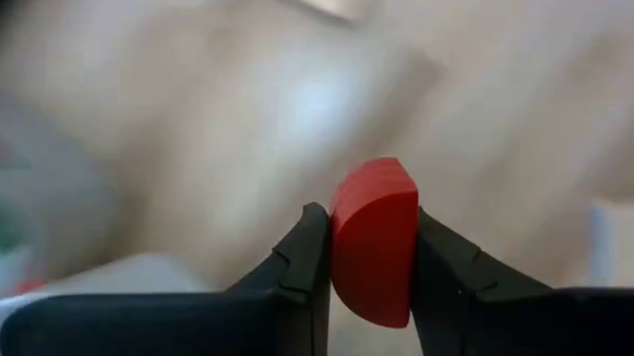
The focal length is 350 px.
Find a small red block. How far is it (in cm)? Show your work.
Position in the image: (373, 240)
Edge pixels: (332, 236), (415, 245)
Size in the image = √((415 − 332)² + (245 − 236)²) = 83 px
Actual size ≈ 2.0 cm
Distance from the camera = focal length × actual size ÷ size in the image = 350 × 2.0 ÷ 83 = 8.4 cm
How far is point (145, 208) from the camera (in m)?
0.21
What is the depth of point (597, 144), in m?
0.20
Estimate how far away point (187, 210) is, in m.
0.21
